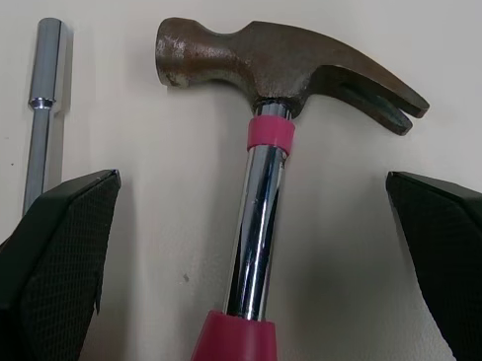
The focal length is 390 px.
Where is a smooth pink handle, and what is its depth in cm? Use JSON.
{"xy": [236, 348], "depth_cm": 8.0}
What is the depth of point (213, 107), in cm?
11.9
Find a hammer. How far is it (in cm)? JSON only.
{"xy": [280, 64], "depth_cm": 10.5}
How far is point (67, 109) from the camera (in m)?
0.120
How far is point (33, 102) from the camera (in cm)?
11.4
